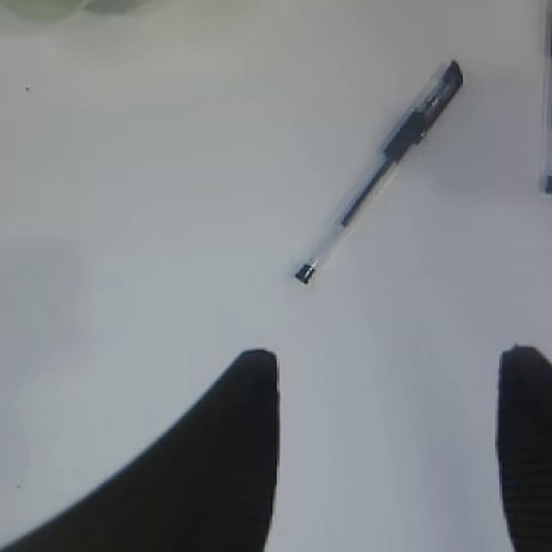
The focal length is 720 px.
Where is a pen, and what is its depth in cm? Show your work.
Location: (445, 84)
Opposite edges: (301, 282), (459, 65)
Size in the image = √((459 − 301)² + (282 − 65)²) = 268 px
Actual size ≈ 15.1 cm
Depth = focal length × actual size ÷ size in the image = 720 × 15.1 ÷ 268 = 40.6 cm
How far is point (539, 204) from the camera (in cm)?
40.0
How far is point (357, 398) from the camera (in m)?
0.367
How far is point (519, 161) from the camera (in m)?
0.405
